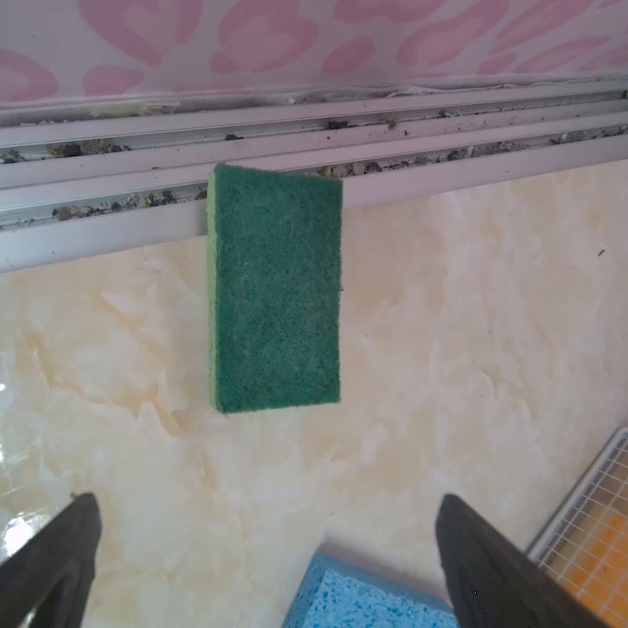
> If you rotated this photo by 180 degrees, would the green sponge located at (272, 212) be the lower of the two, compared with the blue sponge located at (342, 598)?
Yes.
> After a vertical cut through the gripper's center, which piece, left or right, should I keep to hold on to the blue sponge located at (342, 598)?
Right.
